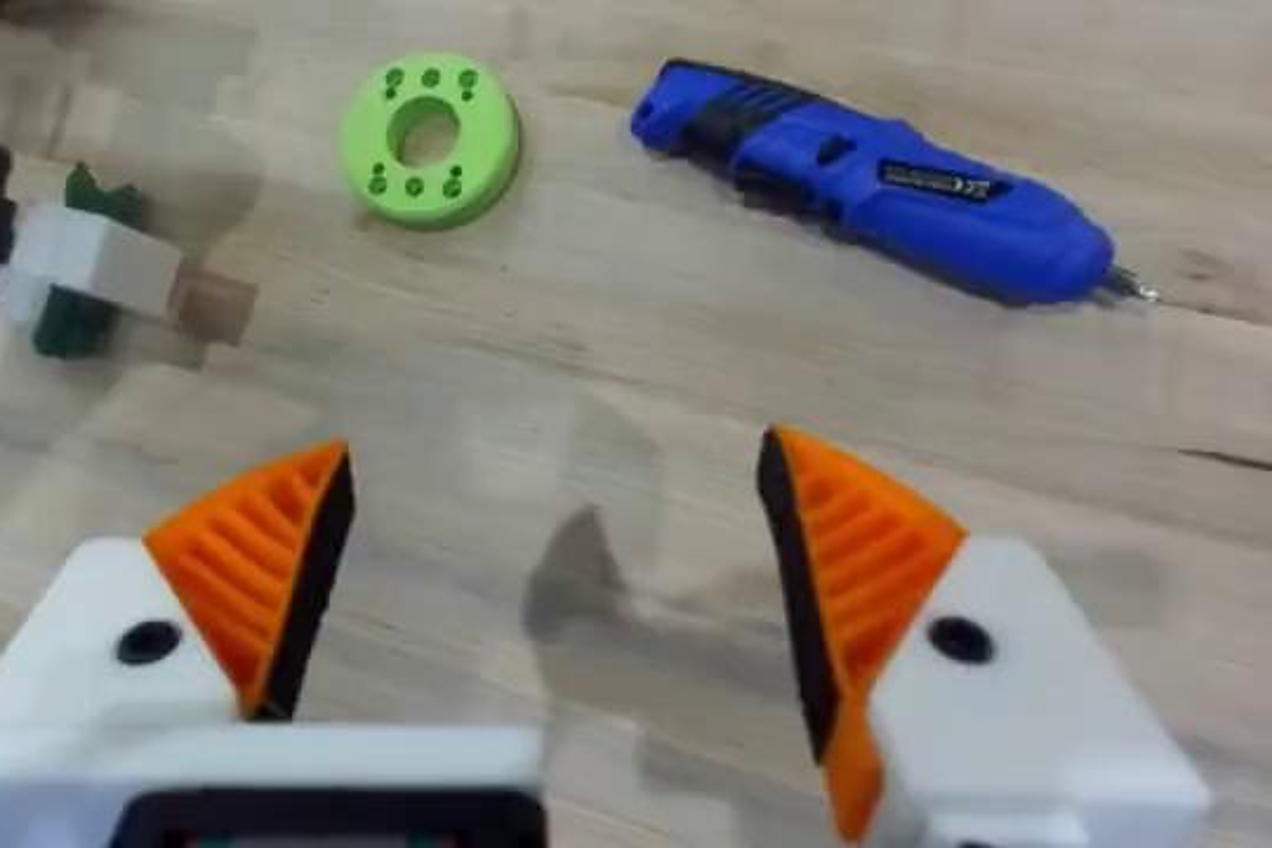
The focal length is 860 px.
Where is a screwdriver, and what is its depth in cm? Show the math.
Location: (872, 182)
Opposite edges: (646, 90), (1152, 296)
Span in pixels = √((1152 - 646)² + (296 - 90)²) = 546 px
Real span ≈ 23.3 cm
Depth = focal length · real span / span in pixels = 860 · 23.3 / 546 = 36.7 cm
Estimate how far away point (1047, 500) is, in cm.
36.1
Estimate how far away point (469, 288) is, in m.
0.429
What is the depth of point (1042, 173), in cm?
38.3
